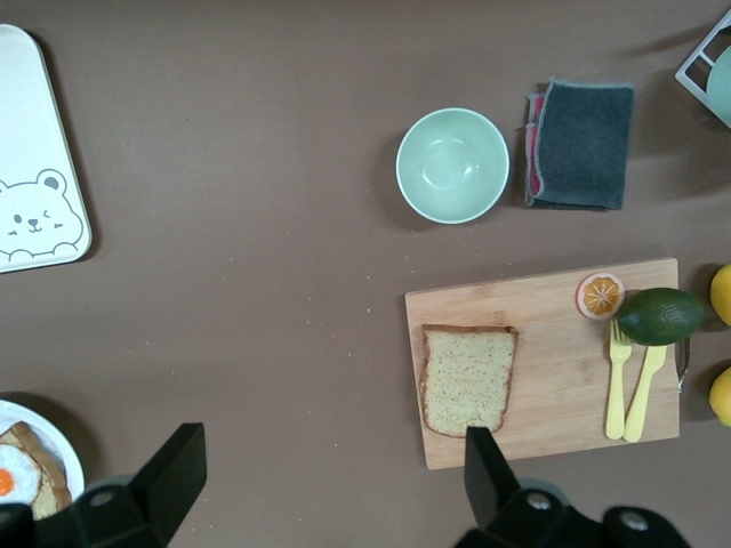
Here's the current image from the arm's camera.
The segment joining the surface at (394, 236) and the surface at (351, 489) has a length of 349 mm.
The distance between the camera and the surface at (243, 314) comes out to 556 mm.
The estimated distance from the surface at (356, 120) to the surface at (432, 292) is 222 mm.
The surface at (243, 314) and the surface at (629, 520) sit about 508 mm from each other.
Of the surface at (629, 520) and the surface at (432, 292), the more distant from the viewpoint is the surface at (432, 292).
